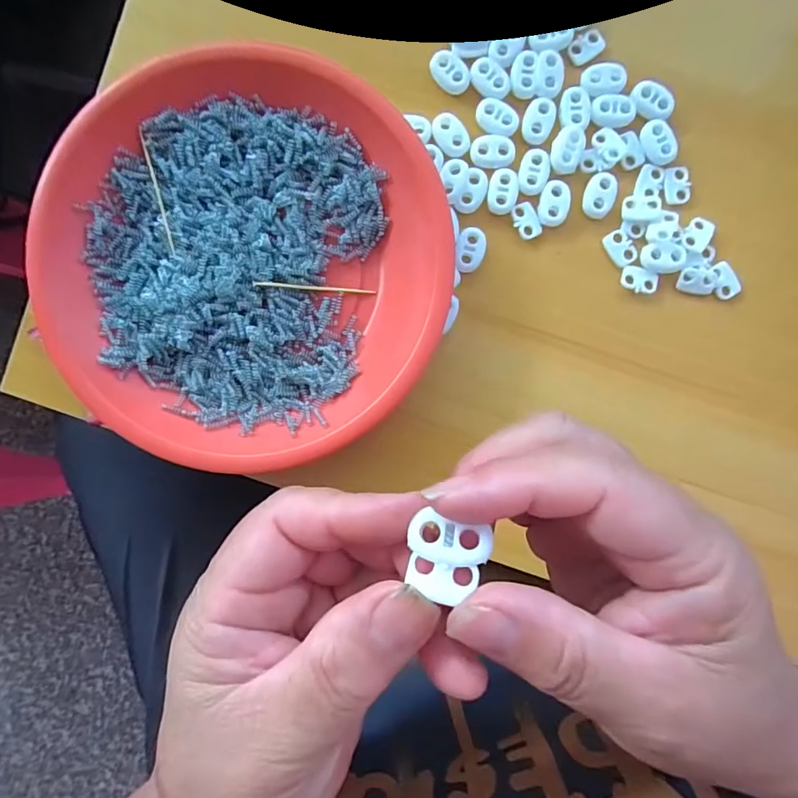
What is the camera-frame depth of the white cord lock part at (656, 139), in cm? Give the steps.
Edges: (659, 119), (659, 166)
True size parallel to the image plane ≈ 2.3 cm
Apparent size = 166 - 119 = 47 px
Focal length ≈ 490 px
Depth = focal length * true size / apparent size = 490 * 2.3 / 47 = 24.0 cm
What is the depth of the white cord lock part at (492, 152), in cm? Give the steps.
Edges: (469, 152), (516, 152)
True size parallel to the image plane ≈ 2.3 cm
Apparent size = 516 - 469 = 47 px
Depth = focal length * true size / apparent size = 490 * 2.3 / 47 = 24.0 cm
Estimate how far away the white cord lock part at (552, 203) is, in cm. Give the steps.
Edges: (560, 179), (547, 227)
True size parallel to the image plane ≈ 2.5 cm
Apparent size = sqrt((560 - 547)^2 + (227 - 179)^2) = 50 px
Depth = focal length * true size / apparent size = 490 * 2.5 / 50 = 24.5 cm
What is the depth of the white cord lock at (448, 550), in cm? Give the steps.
Edges: (455, 521), (430, 601)
True size parallel to the image plane ≈ 2.2 cm
Apparent size = sqrt((455 - 430)^2 + (601 - 521)^2) = 84 px
Depth = focal length * true size / apparent size = 490 * 2.2 / 84 = 12.8 cm
